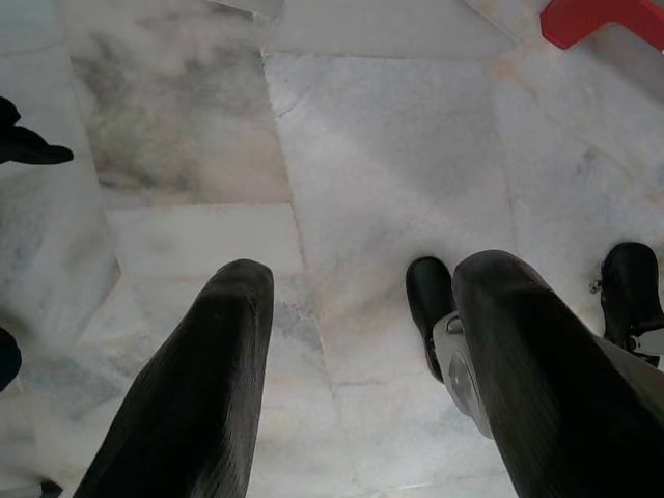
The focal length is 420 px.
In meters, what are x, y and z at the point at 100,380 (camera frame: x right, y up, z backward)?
(-0.414, -0.227, -0.729)

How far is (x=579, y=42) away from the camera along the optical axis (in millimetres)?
607

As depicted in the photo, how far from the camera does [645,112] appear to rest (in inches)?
23.98

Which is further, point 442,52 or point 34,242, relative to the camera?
point 34,242

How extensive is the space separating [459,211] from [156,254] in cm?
49.5

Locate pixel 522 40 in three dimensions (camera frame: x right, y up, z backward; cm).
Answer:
(27.3, 30.9, -61.4)

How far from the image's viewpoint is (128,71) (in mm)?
676

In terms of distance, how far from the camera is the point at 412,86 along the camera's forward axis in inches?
24.92

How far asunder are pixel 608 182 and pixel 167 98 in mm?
694

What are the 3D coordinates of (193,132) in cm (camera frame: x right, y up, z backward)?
(-23.0, 18.9, -67.1)

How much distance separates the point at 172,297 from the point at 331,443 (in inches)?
14.10

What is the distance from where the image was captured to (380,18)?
2.062 feet

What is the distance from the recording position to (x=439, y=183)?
64.2cm

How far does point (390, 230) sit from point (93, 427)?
625 mm

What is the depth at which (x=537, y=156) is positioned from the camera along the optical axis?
2.057 feet

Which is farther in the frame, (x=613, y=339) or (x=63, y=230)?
(x=63, y=230)

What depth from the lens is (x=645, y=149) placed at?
61.4 cm

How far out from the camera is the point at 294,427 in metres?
0.70

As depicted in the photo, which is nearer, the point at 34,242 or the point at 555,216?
the point at 555,216

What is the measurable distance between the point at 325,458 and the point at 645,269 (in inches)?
22.62

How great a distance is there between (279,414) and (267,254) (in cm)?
26.7
